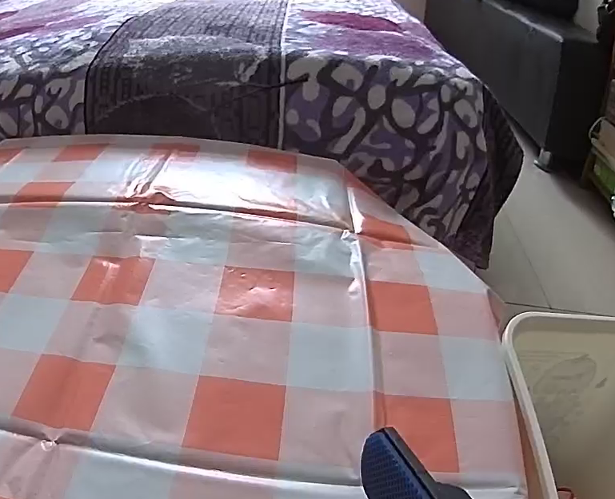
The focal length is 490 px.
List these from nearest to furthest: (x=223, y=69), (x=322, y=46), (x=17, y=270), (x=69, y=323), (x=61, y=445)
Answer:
(x=61, y=445) → (x=69, y=323) → (x=17, y=270) → (x=223, y=69) → (x=322, y=46)

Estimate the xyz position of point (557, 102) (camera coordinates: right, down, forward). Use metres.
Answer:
(0.690, -0.392, 1.155)

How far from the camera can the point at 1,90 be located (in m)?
0.588

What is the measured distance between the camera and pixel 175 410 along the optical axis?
0.280m

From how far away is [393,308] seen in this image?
1.234ft

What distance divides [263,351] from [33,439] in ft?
0.529

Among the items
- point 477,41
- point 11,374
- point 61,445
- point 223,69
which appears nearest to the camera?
point 61,445

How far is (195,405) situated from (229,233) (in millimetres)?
175

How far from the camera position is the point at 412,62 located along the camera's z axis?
0.636 meters

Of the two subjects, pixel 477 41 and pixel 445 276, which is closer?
pixel 445 276

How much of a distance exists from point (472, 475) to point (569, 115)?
1.202m

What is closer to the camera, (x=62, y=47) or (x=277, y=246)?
(x=277, y=246)

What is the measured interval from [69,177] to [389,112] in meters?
0.391

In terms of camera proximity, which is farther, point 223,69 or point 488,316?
point 223,69

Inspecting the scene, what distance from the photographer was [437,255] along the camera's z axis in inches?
17.81

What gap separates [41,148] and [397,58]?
488 mm

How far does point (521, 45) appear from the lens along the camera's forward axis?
130.7cm

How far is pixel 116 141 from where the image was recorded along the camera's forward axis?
0.568 meters

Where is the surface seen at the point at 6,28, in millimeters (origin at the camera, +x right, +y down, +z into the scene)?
(-647, -543, 904)

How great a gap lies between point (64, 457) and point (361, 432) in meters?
0.179

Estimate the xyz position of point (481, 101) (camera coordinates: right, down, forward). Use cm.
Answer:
(25.2, -20.5, 64.1)

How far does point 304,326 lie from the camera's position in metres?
0.352

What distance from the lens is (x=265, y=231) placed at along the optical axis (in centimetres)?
42.8
